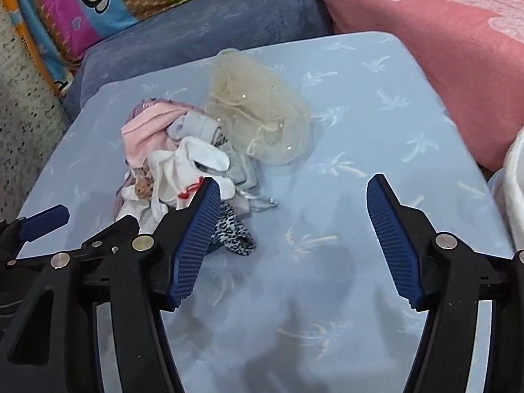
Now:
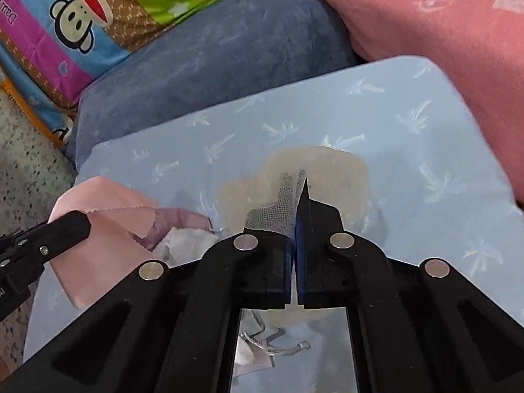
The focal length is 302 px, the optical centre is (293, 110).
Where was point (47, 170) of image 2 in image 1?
[44, 113]
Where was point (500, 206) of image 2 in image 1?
[436, 116]
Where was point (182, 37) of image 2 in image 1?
[189, 13]
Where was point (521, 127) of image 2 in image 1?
[463, 87]
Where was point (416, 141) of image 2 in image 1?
[375, 77]
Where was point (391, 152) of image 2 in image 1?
[356, 82]
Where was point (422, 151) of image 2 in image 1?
[379, 83]
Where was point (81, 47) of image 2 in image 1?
[97, 7]
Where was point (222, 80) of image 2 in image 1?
[223, 46]
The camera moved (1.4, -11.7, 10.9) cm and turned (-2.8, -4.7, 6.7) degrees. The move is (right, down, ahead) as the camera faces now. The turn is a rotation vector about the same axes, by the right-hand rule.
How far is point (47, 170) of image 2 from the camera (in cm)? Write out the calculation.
Match in image 1: (44, 113)
Lens distortion: too large to triangulate
Depth by eye: about 67.7 cm
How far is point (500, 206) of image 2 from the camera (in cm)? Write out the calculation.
Match in image 1: (436, 116)
Lens distortion: too large to triangulate
Depth by eye: about 21.5 cm
